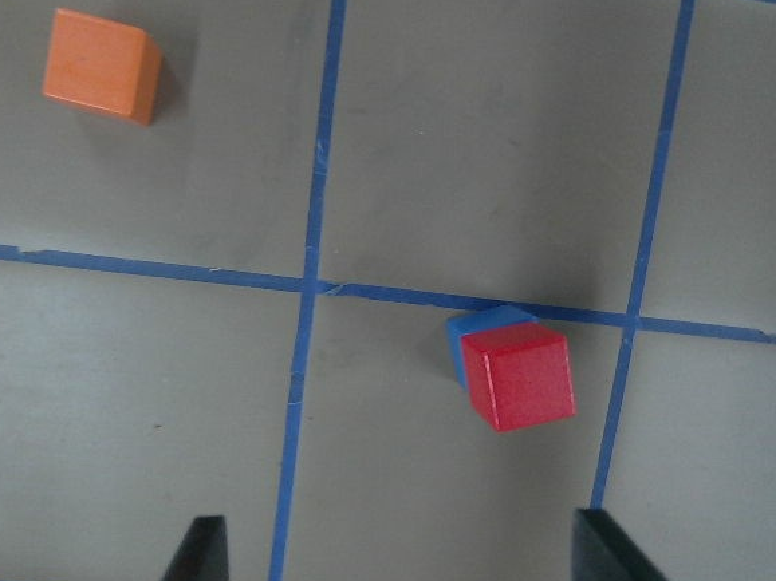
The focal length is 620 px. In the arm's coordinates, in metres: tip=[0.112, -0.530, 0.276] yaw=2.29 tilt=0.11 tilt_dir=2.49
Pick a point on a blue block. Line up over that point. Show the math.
Blue block: pixel (500, 316)
Going straight down, the gripper lands at: (326, 354)
Gap right in the image ≈ 0.114 m
Gap up in the image ≈ 0.026 m
Image right, in the arm's axes = (cos(yaw), sin(yaw)) = (cos(2.29), sin(2.29)) = (-0.659, 0.752)
Image up, in the arm's axes = (-sin(yaw), cos(yaw)) = (-0.752, -0.659)
Move = gap right × image right + gap up × image up = 0.114 × (-0.659, 0.752) + 0.026 × (-0.752, -0.659) = (-0.095, 0.069) m
Target = tip + move = (0.112, -0.530) + (-0.095, 0.069) = (0.017, -0.461) m
Length of the move = √((-0.095)² + 0.069²) = 0.117 m
Already lined up (within 0.02 m)? 0.117 ≥ 0.02, so no
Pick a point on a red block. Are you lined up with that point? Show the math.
Red block: pixel (518, 363)
Going straight down, the gripper lands at: (326, 354)
Gap right in the image ≈ 0.102 m
Gap up in the image ≈ 0.007 m
Image right, in the arm's axes = (cos(yaw), sin(yaw)) = (cos(2.29), sin(2.29)) = (-0.659, 0.752)
Image up, in the arm's axes = (-sin(yaw), cos(yaw)) = (-0.752, -0.659)
Move = gap right × image right + gap up × image up = 0.102 × (-0.659, 0.752) + 0.007 × (-0.752, -0.659) = (-0.072, 0.072) m
Target = tip + move = (0.112, -0.530) + (-0.072, 0.072) = (0.040, -0.458) m
Length of the move = √((-0.072)² + 0.072²) = 0.102 m
Lined up (within 0.02 m)? 0.102 ≥ 0.02, so no
